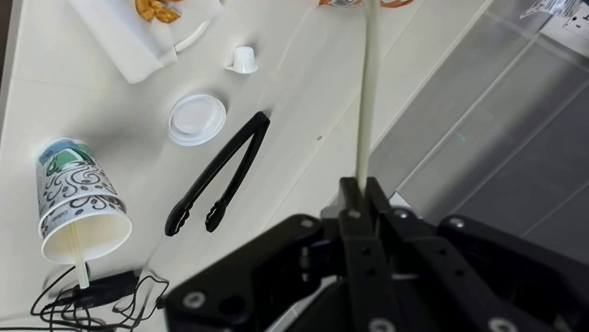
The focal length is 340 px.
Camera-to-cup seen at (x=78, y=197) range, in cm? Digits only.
36
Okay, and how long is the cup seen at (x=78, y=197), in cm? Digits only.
15
